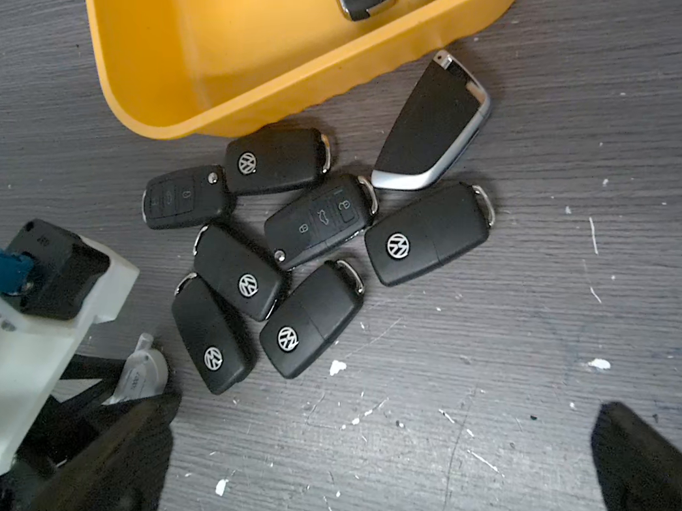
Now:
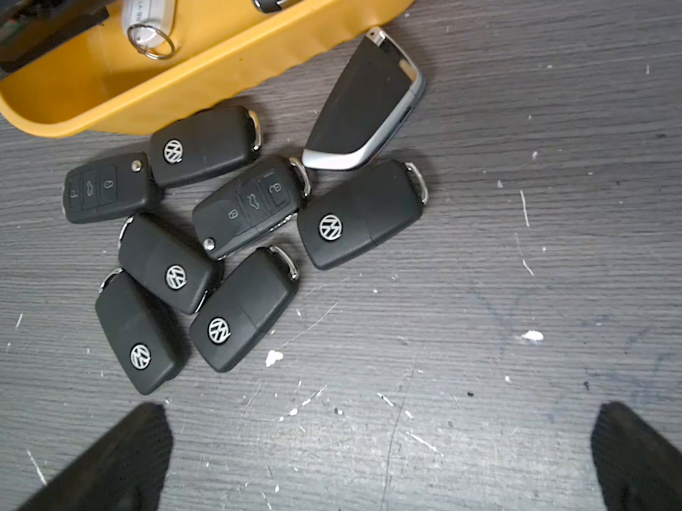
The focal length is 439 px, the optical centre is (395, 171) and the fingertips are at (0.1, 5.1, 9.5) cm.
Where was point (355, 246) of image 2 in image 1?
[421, 265]
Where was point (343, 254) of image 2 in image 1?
[409, 272]
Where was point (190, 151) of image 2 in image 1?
[263, 164]
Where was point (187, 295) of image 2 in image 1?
[258, 303]
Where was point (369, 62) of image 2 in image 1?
[436, 84]
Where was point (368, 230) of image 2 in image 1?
[435, 250]
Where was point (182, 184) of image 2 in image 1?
[254, 195]
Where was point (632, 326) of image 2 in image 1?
out of view
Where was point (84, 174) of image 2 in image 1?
[164, 183]
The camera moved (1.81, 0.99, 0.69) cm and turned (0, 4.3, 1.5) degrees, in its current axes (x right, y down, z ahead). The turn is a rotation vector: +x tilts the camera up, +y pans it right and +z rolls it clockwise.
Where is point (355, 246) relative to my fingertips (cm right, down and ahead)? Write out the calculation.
Match in image 1: (421, 265)
Lens distortion: small
With the camera's turn undone = (421, 265) rotated by (0, -4.3, -1.5) degrees = (390, 265)
Disparity in x = 390 - 355 = 35 px
Pixels from centre = 390 - 395 = -5 px
Depth = (focal length · move right - pixels from centre · move ahead) / disparity = (439 · 1.81 - (-5) · 0.69) / 35 = (794.59 - (-3.45)) / 35 = 798.04 / 35 = 22.8 cm
Right of the camera ≈ -2.1 cm
Down from the camera ≈ 3.6 cm
From the fingertips = (right, down, depth) - fingertips = (-2.1, 3.6, 22.8) - (0.1, 5.1, 9.5) = (-2.2, -1.5, 13.3) cm
Between the fingers? no
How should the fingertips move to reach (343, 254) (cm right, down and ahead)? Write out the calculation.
Match in image 1: (409, 272)
Lens distortion: small
With the camera's turn undone = (409, 272) rotated by (0, -4.3, -1.5) degrees = (379, 272)
Disparity in x = 379 - 343 = 36 px
Pixels from centre = 379 - 395 = -16 px
Depth = (focal length · move right - pixels from centre · move ahead) / disparity = (439 · 1.81 - (-16) · 0.69) / 36 = (794.59 - (-11.04)) / 36 = 805.63 / 36 = 22.4 cm
Right of the camera ≈ -2.6 cm
Down from the camera ≈ 3.9 cm
From the fingertips = (right, down, depth) - fingertips = (-2.6, 3.9, 22.4) - (0.1, 5.1, 9.5) = (-2.7, -1.2, 12.9) cm
Between the fingers? no
